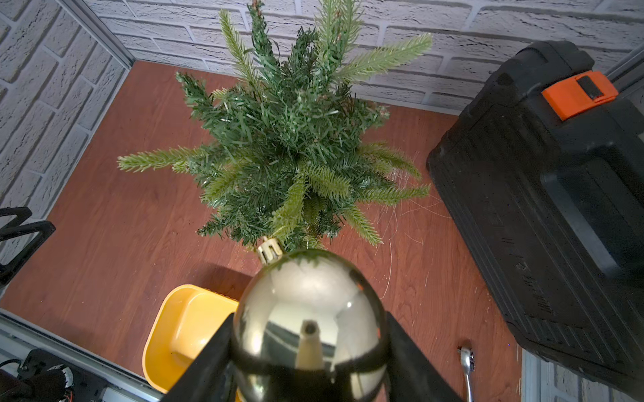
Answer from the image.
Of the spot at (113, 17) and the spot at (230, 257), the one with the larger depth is the spot at (113, 17).
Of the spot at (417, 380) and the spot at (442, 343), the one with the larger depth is the spot at (442, 343).
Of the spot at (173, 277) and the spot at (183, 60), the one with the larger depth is the spot at (183, 60).
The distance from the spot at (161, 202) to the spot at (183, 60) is 39.9 centimetres.
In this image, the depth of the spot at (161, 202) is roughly 55.7 centimetres.
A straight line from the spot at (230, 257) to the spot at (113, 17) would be 67.8 centimetres long.
